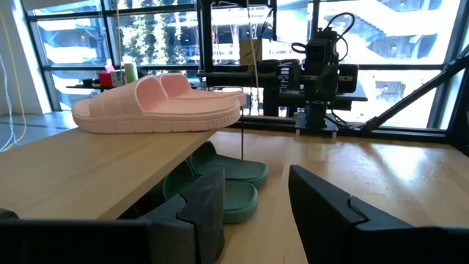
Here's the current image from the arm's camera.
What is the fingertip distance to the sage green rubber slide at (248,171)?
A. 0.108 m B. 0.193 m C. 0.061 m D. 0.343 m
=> D.
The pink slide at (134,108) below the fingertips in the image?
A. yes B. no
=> B.
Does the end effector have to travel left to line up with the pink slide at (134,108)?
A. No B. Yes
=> B.
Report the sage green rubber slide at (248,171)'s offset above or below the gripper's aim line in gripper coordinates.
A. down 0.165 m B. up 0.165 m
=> A.
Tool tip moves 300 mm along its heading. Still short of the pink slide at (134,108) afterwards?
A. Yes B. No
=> B.
